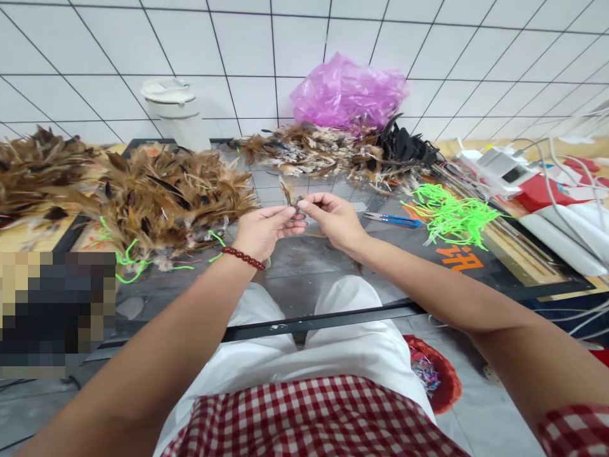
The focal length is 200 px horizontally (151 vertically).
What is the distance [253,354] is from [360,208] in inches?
34.71

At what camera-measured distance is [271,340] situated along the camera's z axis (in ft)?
1.484

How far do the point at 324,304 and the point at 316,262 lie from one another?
0.538m

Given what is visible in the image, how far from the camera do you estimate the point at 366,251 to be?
26.2 cm

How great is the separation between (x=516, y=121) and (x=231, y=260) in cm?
94.7

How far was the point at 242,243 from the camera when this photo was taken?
0.258 m

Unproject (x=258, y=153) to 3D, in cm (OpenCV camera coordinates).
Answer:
(-11.3, -24.2, 49.4)

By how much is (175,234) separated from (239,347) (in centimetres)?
35.7

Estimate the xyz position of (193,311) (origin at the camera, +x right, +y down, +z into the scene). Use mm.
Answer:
(-114, 113, 203)

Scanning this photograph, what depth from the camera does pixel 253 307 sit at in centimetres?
56.6

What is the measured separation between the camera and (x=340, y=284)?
59.8 cm

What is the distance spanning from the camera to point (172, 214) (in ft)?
1.000

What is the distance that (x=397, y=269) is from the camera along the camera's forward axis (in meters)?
0.255

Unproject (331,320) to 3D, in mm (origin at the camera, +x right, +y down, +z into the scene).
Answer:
(34, 156, 254)

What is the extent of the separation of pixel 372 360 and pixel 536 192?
0.591 m

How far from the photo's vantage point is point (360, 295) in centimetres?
53.4

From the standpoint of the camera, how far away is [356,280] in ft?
1.932
